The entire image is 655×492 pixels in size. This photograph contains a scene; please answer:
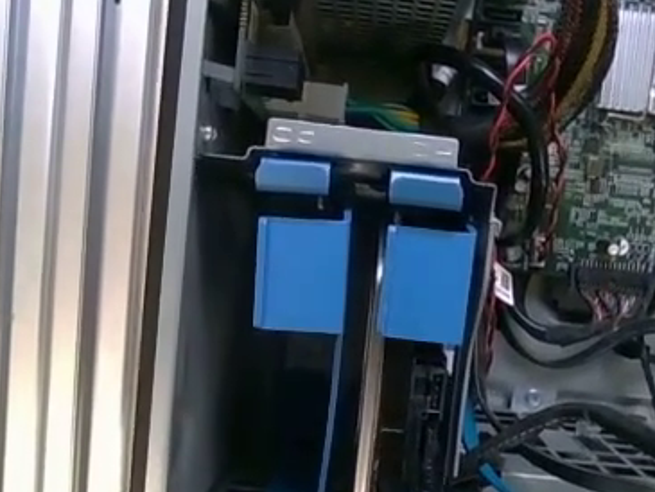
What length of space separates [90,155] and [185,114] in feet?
0.623

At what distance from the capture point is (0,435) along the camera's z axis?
326 millimetres

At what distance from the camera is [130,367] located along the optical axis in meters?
0.326

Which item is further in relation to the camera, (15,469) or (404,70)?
(15,469)

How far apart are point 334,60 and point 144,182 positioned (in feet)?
0.336

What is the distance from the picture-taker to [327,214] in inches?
6.63

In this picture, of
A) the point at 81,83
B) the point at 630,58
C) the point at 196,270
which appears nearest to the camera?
the point at 196,270

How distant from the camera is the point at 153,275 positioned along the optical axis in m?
0.154

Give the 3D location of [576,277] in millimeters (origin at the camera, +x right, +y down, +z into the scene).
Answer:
(105, 13, 294)

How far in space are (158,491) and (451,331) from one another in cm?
7.5

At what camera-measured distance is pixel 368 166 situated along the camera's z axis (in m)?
0.165

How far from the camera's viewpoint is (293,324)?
164 mm

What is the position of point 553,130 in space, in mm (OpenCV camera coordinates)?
(77, -39, 241)

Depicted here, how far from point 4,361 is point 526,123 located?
0.816 ft

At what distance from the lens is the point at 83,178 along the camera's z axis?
326mm

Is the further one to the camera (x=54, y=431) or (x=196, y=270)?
(x=54, y=431)

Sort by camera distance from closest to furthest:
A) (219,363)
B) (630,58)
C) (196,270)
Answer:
(196,270)
(219,363)
(630,58)

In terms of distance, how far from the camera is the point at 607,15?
0.230 metres

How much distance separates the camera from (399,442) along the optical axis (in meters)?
0.170

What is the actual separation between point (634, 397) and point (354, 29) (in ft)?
0.644

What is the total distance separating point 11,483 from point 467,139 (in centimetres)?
25.5

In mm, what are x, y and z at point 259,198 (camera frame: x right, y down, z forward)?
(-16, -11, 169)
